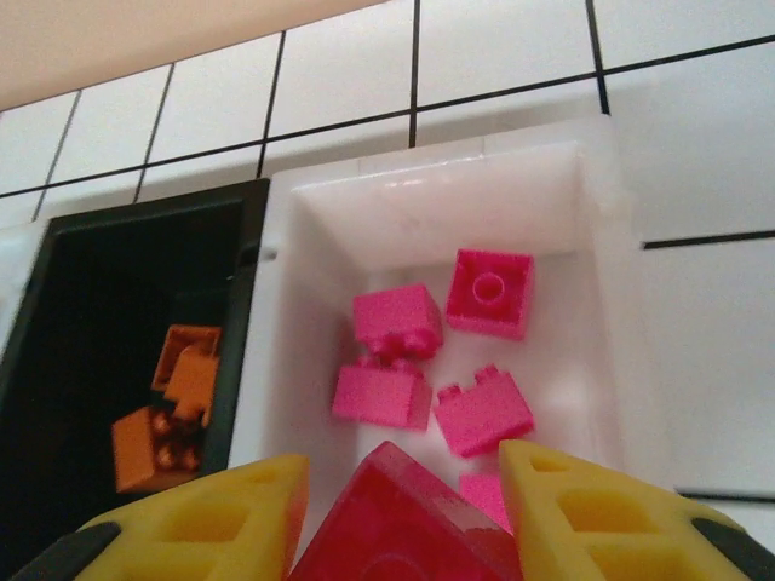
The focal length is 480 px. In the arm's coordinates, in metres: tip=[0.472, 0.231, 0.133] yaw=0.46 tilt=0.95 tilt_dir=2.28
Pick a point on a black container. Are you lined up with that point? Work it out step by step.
Black container: at (119, 272)
Going straight down, the gripper lands at: (397, 471)
Gap right in the image ≈ -0.169 m
Gap up in the image ≈ 0.108 m
Image right, in the arm's axes = (cos(yaw), sin(yaw)) = (cos(0.46), sin(0.46)) = (0.896, 0.444)
Image up, in the arm's axes = (-sin(yaw), cos(yaw)) = (-0.444, 0.896)
Move = gap right × image right + gap up × image up = -0.169 × (0.896, 0.444) + 0.108 × (-0.444, 0.896) = (-0.199, 0.022) m
New position = tip + move = (0.472, 0.231) + (-0.199, 0.022) = (0.273, 0.253) m
Distance to move = √((-0.199)² + 0.022²) = 0.200 m
Lined up (within 0.02 m)? 0.200 ≥ 0.02, so no
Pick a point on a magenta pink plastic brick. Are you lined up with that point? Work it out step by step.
Magenta pink plastic brick: at (491, 291)
Going straight down, the gripper lands at: (397, 471)
Gap right in the image ≈ 0.012 m
Gap up in the image ≈ 0.079 m
Image right, in the arm's axes = (cos(yaw), sin(yaw)) = (cos(0.46), sin(0.46)) = (0.896, 0.444)
Image up, in the arm's axes = (-sin(yaw), cos(yaw)) = (-0.444, 0.896)
Move = gap right × image right + gap up × image up = 0.012 × (0.896, 0.444) + 0.079 × (-0.444, 0.896) = (-0.024, 0.076) m
New position = tip + move = (0.472, 0.231) + (-0.024, 0.076) = (0.448, 0.307) m
Distance to move = √((-0.024)² + 0.076²) = 0.080 m
Lined up (within 0.02 m)? 0.080 ≥ 0.02, so no
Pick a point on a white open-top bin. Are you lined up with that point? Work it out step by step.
White open-top bin: at (365, 224)
Going straight down, the gripper lands at: (397, 471)
Gap right in the image ≈ -0.031 m
Gap up in the image ≈ 0.100 m
Image right, in the arm's axes = (cos(yaw), sin(yaw)) = (cos(0.46), sin(0.46)) = (0.896, 0.444)
Image up, in the arm's axes = (-sin(yaw), cos(yaw)) = (-0.444, 0.896)
Move = gap right × image right + gap up × image up = -0.031 × (0.896, 0.444) + 0.100 × (-0.444, 0.896) = (-0.072, 0.076) m
New position = tip + move = (0.472, 0.231) + (-0.072, 0.076) = (0.400, 0.307) m
Distance to move = √((-0.072)² + 0.076²) = 0.105 m
Lined up (within 0.02 m)? 0.105 ≥ 0.02, so no
